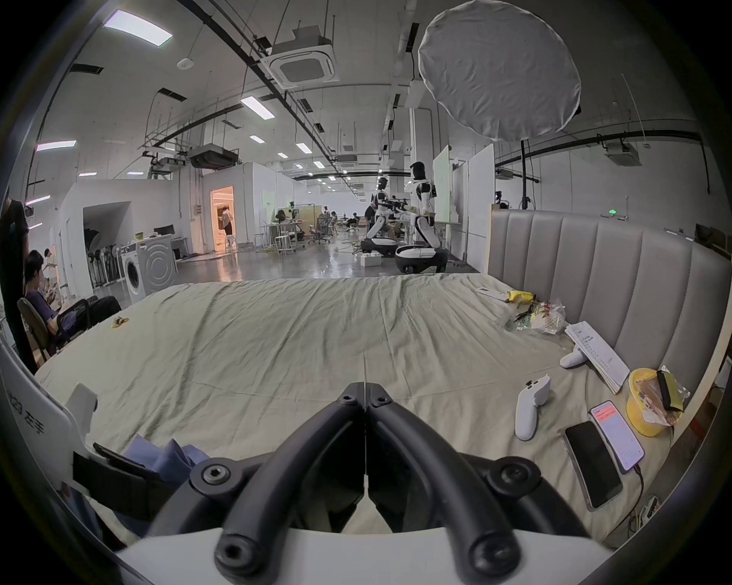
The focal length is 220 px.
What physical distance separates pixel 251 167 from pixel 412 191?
19.246 feet

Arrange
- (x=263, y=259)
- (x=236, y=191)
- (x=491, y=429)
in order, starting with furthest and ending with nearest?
(x=236, y=191)
(x=263, y=259)
(x=491, y=429)

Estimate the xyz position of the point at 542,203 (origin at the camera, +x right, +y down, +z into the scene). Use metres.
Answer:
(5.378, -2.715, 4.789)

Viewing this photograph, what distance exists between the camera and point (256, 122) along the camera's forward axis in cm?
491.4

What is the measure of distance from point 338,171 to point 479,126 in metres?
6.88

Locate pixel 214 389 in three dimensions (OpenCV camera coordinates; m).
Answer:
(-0.295, 0.187, 0.327)

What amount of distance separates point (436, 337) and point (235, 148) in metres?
8.40

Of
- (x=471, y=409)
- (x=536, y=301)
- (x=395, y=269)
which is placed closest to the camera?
(x=471, y=409)

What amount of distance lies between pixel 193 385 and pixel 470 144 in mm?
7660

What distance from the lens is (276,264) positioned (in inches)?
162.37

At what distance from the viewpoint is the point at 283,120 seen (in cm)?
507.1

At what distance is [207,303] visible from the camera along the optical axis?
740mm

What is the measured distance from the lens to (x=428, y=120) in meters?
4.66

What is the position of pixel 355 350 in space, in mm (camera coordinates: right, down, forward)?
(-26, 130, 481)

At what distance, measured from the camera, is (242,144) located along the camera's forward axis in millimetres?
5553

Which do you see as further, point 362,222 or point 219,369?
point 362,222

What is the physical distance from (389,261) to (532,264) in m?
3.07

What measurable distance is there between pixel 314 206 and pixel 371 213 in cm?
276.1

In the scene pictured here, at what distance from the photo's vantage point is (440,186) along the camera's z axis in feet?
11.90

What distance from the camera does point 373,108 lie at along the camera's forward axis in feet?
16.86

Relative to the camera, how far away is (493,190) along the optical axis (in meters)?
2.12

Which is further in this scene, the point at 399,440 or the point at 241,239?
the point at 241,239
